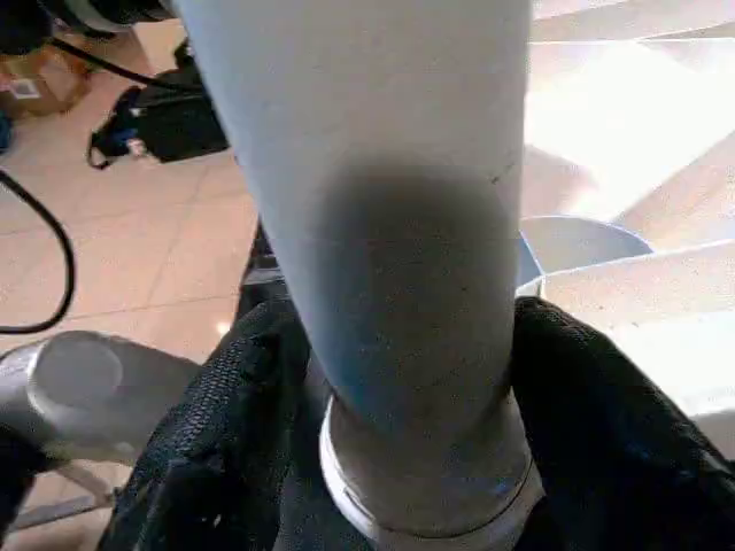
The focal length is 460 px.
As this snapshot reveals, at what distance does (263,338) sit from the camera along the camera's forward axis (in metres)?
0.083

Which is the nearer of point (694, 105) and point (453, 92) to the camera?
point (453, 92)

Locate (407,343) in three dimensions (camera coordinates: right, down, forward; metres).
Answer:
(0.007, 0.011, 0.078)

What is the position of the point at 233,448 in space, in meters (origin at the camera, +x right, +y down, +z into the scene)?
(-0.019, 0.024, 0.065)

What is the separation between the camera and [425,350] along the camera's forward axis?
0.080 m

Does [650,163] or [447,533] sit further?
[650,163]

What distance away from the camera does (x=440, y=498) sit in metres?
0.107

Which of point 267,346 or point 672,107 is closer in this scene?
point 267,346

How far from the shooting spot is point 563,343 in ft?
0.274

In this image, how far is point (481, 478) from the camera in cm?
10.7

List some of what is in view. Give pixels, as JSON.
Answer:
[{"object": "leg", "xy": [391, 230]}]

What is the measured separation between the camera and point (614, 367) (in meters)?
0.075

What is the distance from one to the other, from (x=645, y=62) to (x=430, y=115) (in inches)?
12.28

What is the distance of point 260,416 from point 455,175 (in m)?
0.047

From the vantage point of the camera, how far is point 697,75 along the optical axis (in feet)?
0.937

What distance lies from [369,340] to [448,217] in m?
0.026

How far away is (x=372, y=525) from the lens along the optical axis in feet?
0.388

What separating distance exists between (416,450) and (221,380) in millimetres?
47
